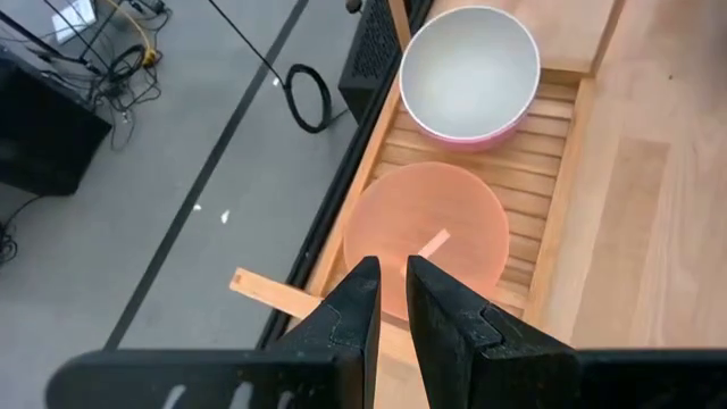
the peach bowl located at 437,228 distance from lens ... 0.4 m.
point 141,103 depth ... 2.0 m.
point 141,28 depth value ... 2.2 m.
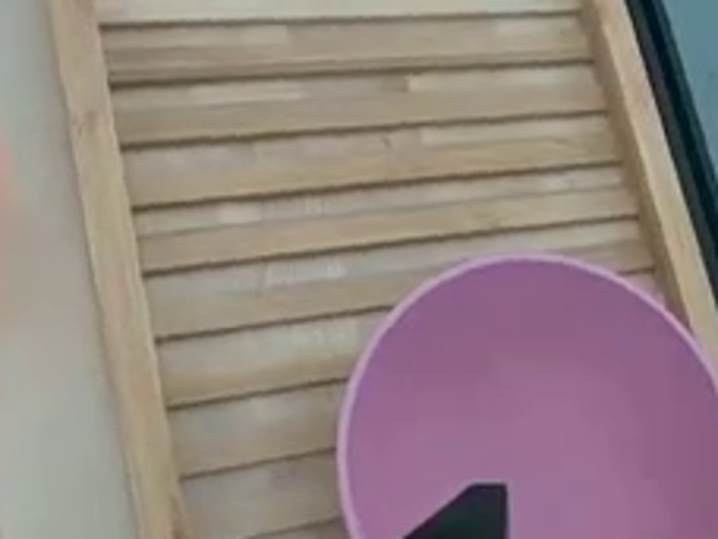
point 518,351 distance from lens ... 0.4 m.
point 310,436 depth ... 0.4 m.
the pink bowl located at 540,455 depth value ... 0.4 m.
